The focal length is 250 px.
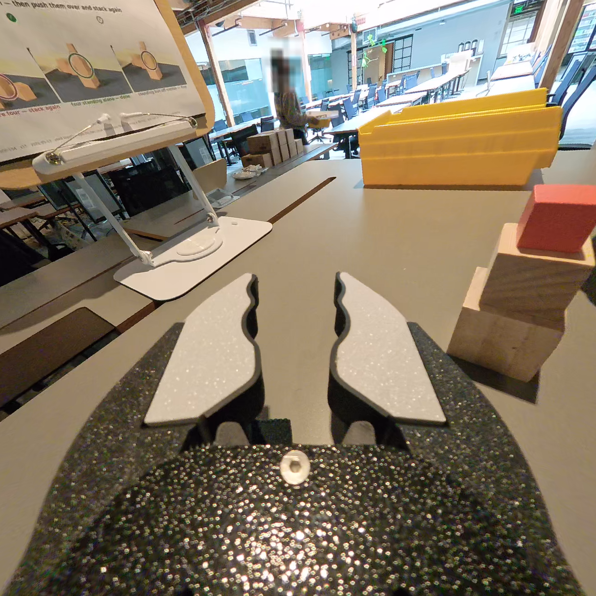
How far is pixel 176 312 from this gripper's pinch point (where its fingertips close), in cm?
20.7

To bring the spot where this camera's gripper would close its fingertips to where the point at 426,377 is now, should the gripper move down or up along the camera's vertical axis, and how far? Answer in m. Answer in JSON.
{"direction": "down", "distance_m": 0.033}

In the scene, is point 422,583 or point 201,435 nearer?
point 422,583

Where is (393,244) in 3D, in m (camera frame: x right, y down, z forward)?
(0.125, -0.071, 0.329)

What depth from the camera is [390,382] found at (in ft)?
0.237

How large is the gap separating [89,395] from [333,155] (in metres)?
4.830

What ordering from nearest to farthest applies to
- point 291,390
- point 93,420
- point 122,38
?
1. point 93,420
2. point 291,390
3. point 122,38

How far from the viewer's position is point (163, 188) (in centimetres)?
226.0

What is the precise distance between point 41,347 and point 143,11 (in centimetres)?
44.6

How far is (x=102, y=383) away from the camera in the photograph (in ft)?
0.748

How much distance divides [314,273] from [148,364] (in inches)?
9.70

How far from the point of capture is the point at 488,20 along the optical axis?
4899mm

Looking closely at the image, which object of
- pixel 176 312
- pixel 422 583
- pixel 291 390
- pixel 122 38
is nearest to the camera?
pixel 422 583

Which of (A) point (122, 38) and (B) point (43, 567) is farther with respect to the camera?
(A) point (122, 38)

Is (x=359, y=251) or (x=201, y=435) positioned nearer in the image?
(x=201, y=435)

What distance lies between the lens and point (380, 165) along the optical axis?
476mm

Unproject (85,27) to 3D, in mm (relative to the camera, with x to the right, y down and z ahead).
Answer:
(-244, -311, 288)

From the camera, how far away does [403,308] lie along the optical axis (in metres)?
0.239

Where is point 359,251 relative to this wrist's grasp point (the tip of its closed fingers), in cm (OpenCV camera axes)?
(8.1, -5.1, 18.5)

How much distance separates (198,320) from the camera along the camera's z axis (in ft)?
0.309

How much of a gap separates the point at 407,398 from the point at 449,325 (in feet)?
0.588

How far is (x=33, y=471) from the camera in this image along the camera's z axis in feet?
0.580

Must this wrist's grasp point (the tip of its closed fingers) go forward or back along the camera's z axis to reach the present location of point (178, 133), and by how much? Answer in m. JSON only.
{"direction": "forward", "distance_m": 0.222}

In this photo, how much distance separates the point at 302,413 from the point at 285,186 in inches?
21.68

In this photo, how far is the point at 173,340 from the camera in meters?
0.084

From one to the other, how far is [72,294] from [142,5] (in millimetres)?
402

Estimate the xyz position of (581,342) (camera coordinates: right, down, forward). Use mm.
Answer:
(209, 33, 184)
